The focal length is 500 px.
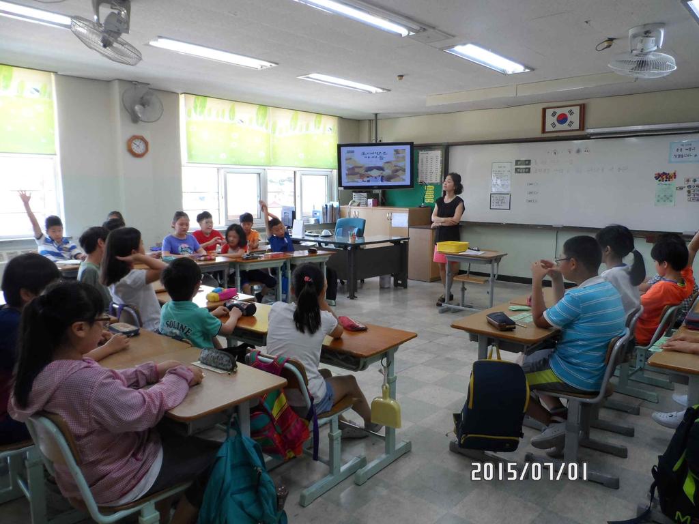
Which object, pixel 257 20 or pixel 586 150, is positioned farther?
pixel 586 150

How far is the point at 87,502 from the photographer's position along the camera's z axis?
4.83 ft

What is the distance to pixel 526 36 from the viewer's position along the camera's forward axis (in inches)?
165

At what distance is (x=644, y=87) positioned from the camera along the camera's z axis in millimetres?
6000

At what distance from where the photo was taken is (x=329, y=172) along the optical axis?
29.5ft

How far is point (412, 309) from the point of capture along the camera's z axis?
6.05m

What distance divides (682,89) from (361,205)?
4.85 meters

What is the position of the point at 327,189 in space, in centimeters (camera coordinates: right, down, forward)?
(-39, -132, 912)

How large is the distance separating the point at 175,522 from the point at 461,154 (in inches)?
284

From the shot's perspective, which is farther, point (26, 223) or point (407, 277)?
point (407, 277)

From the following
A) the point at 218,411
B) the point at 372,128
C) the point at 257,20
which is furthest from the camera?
the point at 372,128

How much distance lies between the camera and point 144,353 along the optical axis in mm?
2162

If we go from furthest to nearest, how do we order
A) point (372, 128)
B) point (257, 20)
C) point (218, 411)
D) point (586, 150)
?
1. point (372, 128)
2. point (586, 150)
3. point (257, 20)
4. point (218, 411)

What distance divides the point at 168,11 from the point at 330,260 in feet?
12.8

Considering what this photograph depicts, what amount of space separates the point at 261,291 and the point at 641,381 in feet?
12.8

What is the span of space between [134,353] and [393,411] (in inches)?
46.9

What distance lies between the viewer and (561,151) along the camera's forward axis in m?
7.04

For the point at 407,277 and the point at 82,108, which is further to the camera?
the point at 407,277

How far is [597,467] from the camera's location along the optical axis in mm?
2570

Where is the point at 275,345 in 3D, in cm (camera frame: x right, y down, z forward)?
(-34, 38, 229)

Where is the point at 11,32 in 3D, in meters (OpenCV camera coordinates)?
(-2.78, -1.88, 4.13)

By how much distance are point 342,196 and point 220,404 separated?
25.7 feet

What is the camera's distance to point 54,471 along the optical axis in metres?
1.59
